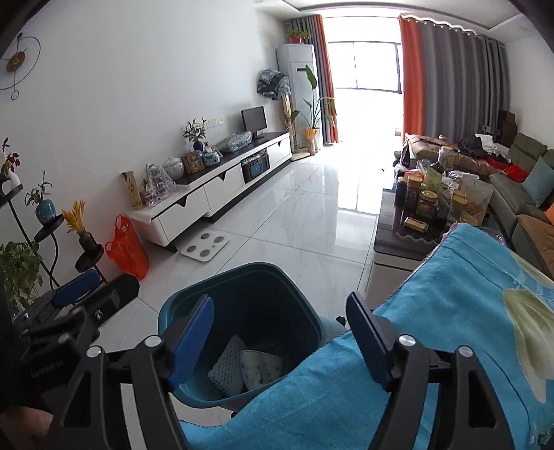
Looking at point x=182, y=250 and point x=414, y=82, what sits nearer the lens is point x=182, y=250.
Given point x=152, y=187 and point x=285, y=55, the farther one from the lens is point x=285, y=55.
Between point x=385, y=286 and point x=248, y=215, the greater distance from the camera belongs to point x=248, y=215.
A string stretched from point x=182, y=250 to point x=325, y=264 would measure 0.99 m.
